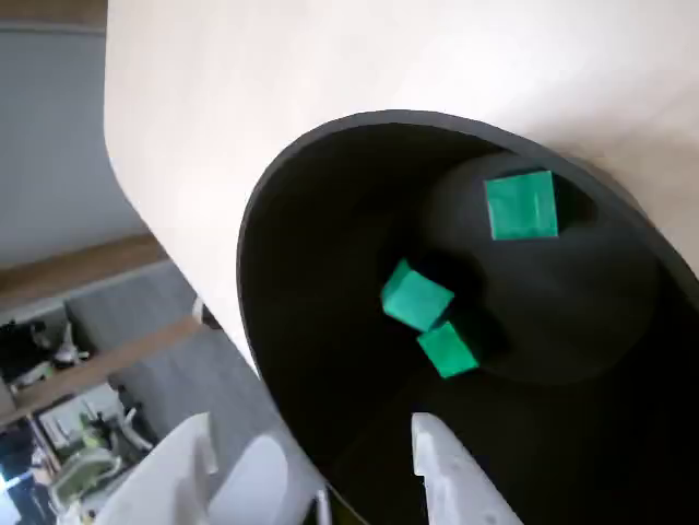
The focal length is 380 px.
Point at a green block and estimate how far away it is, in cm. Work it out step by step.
Position in the image: (520, 201)
Edges: (518, 175), (525, 238)
Span in the image = √((525 − 518)² + (238 − 175)²) = 63 px
True span ≈ 2.6 cm
Depth = focal length × true span ÷ span in the image = 380 × 2.6 ÷ 63 = 15.7 cm
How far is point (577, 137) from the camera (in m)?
0.146
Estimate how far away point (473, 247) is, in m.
0.192
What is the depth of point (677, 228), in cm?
13.5
